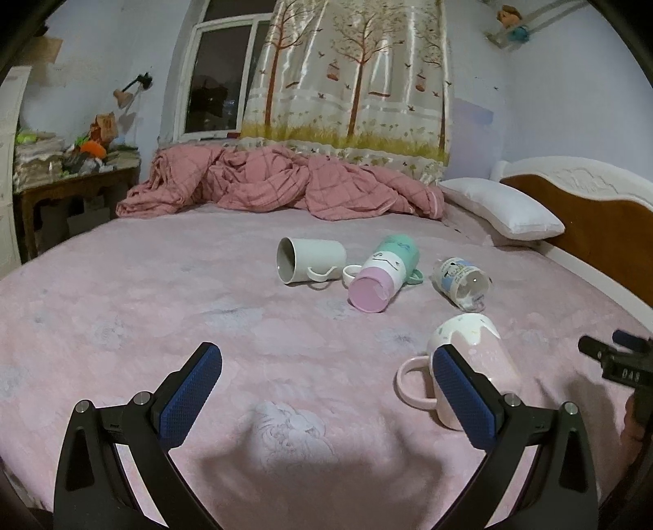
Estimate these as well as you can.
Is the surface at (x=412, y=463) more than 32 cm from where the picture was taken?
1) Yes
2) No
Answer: 2) No
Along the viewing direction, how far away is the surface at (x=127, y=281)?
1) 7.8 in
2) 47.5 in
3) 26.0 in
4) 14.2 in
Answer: 4) 14.2 in
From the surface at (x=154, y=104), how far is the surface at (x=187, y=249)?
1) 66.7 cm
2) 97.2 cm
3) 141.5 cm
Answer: 3) 141.5 cm
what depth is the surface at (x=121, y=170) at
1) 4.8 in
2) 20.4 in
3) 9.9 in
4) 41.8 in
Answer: 4) 41.8 in
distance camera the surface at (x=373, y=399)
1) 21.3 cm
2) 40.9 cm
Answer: 1) 21.3 cm
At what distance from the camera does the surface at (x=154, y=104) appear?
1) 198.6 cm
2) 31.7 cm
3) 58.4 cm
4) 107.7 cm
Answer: 4) 107.7 cm
